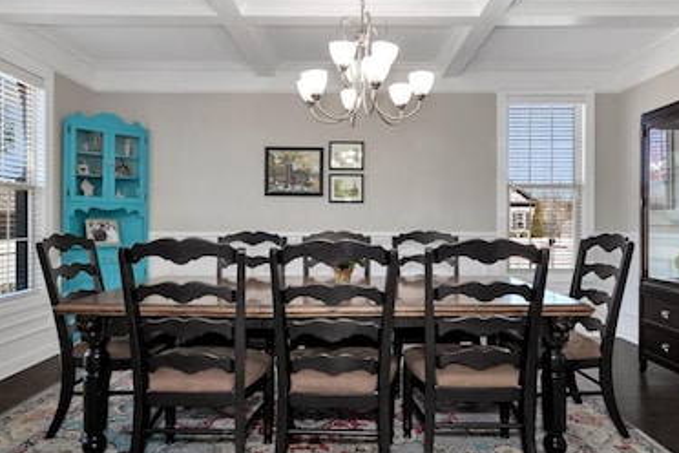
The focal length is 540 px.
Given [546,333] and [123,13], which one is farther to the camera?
[123,13]

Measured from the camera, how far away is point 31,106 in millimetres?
4443

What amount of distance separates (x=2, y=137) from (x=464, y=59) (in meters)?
3.73

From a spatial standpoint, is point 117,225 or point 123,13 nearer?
point 123,13

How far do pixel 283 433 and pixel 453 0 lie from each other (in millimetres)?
2955

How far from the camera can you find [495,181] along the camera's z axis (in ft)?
17.7

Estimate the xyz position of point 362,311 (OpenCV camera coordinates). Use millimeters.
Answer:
(101, 369, 2363)

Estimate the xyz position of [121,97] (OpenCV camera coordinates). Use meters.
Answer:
(-2.18, -1.29, 5.45)

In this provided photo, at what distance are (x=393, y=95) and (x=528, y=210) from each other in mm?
2780

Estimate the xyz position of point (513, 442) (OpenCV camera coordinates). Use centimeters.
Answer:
(87, 108, 271)

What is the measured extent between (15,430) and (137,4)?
274cm

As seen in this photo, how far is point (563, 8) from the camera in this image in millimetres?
3634

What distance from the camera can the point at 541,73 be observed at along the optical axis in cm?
533

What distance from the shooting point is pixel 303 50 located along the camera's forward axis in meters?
4.80

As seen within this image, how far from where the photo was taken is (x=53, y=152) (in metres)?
4.64

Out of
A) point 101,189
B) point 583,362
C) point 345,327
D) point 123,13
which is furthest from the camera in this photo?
point 101,189

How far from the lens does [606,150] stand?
210 inches

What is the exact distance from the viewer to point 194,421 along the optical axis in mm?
3053

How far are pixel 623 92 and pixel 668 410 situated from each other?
325 cm

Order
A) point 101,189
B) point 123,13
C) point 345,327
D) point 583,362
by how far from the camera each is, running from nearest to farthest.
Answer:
point 345,327 < point 583,362 < point 123,13 < point 101,189

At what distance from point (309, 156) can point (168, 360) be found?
3487 mm

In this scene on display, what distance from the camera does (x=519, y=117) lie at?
17.9ft
